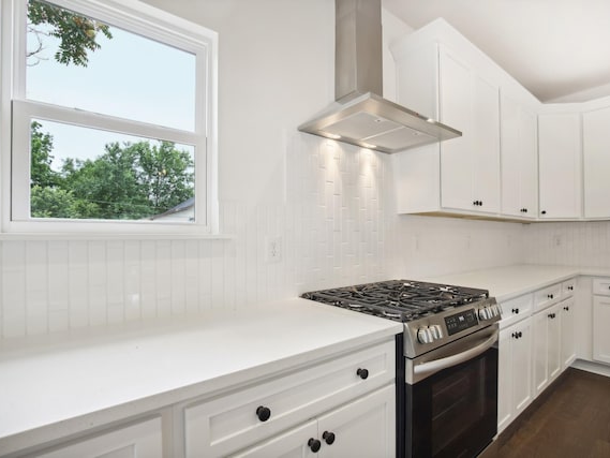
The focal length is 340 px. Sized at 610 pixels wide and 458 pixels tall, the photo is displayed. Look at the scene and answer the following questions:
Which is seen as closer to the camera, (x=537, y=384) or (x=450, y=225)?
(x=537, y=384)

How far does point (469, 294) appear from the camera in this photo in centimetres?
174

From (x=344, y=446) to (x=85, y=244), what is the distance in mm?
1143

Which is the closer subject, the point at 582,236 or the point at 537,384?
the point at 537,384

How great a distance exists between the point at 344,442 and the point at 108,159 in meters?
1.36

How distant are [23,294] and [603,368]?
163 inches

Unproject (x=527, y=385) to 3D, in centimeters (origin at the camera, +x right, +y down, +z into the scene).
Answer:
(146, 102, 214)

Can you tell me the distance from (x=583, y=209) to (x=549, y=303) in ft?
4.39

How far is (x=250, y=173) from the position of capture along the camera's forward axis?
5.36ft

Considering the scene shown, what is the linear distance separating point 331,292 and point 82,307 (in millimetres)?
1119

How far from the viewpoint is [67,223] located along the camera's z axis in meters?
1.25

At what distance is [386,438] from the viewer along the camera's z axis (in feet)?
4.12

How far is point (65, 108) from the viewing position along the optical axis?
1.27 metres

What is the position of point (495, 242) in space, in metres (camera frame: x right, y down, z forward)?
(1.93, 0.14, 3.33)

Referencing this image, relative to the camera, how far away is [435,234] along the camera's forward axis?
8.59ft

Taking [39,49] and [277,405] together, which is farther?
[39,49]

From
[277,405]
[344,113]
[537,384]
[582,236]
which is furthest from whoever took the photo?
[582,236]

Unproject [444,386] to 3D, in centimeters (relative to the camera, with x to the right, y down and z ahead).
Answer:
(59, 67, 140)

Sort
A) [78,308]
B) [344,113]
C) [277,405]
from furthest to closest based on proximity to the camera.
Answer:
1. [344,113]
2. [78,308]
3. [277,405]

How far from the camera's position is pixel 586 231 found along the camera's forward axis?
339 centimetres

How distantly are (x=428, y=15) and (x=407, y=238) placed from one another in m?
1.57

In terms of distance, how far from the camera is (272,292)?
1.70m

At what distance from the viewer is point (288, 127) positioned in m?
1.78
